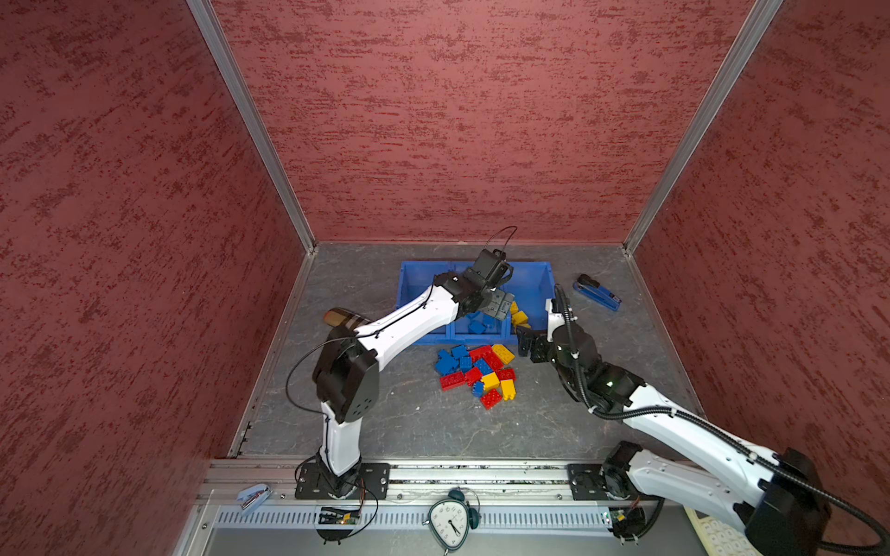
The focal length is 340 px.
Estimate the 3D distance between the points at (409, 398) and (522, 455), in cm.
31.3
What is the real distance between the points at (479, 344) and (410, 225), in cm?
50.6
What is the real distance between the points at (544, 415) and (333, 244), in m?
0.916
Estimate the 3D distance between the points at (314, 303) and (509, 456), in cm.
72.8
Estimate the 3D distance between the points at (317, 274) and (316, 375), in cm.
71.2
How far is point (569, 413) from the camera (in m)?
0.858
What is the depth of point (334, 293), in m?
1.099
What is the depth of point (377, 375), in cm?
48.9
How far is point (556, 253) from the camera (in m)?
1.212
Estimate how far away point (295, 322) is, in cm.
103.7
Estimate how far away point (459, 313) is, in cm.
61.7
